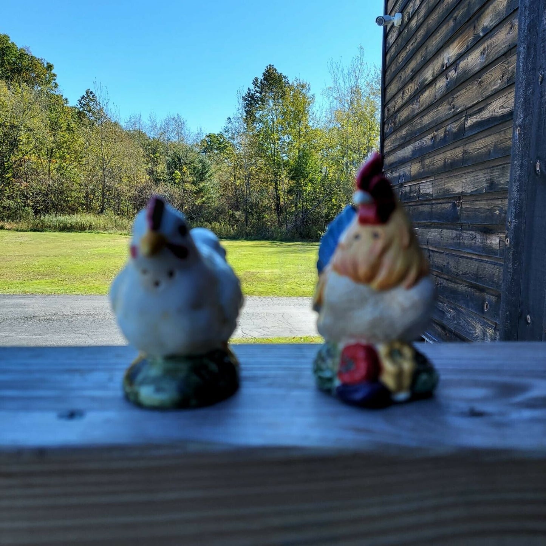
Quick one: depth of the white ceramic chicken figurine at (372, 298)?
Roughly 9.3 inches.

Please tell me the depth of the point at (439, 429) as seen from the camera.
Roughly 8.8 inches.

Where along the depth axis is the point at (353, 430), counting from the camera?
Roughly 8.7 inches.

Estimate how far from the lens the point at (368, 242) is.
Roughly 9.2 inches.

Where along the depth axis is the point at (349, 299), counting from the camera?
Roughly 9.4 inches.

